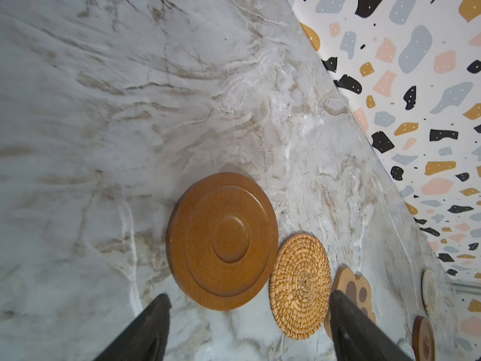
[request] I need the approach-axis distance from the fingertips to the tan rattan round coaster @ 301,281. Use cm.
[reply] around 10.3 cm
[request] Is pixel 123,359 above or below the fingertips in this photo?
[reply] below
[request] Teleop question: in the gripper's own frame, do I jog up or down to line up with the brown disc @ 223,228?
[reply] down
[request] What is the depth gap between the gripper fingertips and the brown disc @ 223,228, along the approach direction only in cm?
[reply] around 8.4 cm
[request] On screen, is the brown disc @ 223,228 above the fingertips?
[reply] yes
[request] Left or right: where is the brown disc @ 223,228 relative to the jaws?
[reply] left
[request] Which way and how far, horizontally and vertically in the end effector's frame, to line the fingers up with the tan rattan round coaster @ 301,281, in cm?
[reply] right by 6.3 cm, then down by 10.5 cm
